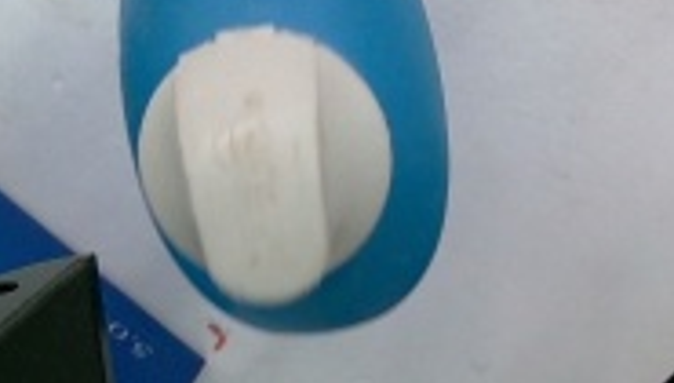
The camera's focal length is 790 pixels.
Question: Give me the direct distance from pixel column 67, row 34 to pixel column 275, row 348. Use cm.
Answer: 13.5

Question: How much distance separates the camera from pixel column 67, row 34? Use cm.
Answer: 29.4

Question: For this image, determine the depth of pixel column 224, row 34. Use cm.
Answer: 11.0

